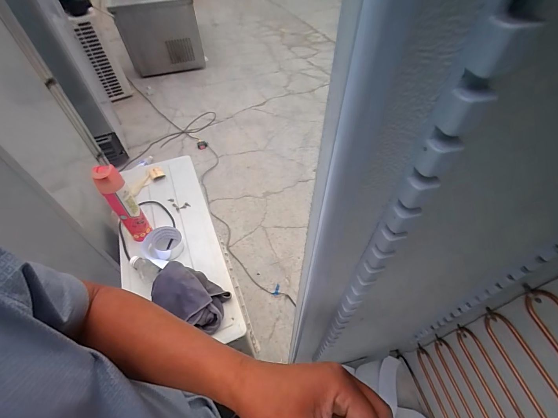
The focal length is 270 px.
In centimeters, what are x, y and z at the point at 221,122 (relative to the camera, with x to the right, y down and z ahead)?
(-56.8, -84.4, 264.4)

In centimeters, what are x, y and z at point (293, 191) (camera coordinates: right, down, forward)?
(10.5, -13.4, 205.8)

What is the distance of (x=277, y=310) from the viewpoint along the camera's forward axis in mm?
1456

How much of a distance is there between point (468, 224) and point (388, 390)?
0.720 metres

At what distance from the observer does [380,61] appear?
0.138m

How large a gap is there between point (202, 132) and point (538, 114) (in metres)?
2.614

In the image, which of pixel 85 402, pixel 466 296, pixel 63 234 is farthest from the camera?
pixel 63 234

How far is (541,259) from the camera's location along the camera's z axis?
407 mm

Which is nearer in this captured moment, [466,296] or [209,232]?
[466,296]

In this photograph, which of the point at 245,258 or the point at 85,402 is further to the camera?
the point at 245,258

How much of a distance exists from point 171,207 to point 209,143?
1636mm

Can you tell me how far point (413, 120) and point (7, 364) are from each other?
307 millimetres

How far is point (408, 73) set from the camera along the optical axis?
0.458 ft

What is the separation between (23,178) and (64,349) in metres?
0.612

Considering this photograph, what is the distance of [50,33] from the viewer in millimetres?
1659

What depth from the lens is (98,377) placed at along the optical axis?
0.259 meters

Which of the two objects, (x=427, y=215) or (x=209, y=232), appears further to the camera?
(x=209, y=232)

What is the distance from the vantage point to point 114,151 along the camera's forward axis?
2.238m

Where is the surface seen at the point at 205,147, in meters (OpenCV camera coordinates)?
(-0.674, -0.569, 2.485)

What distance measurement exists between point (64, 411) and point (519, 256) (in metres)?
0.567

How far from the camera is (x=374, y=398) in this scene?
245 millimetres

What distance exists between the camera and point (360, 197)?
22.0 centimetres

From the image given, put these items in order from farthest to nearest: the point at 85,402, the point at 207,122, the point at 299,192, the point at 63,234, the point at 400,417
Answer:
1. the point at 207,122
2. the point at 299,192
3. the point at 400,417
4. the point at 63,234
5. the point at 85,402
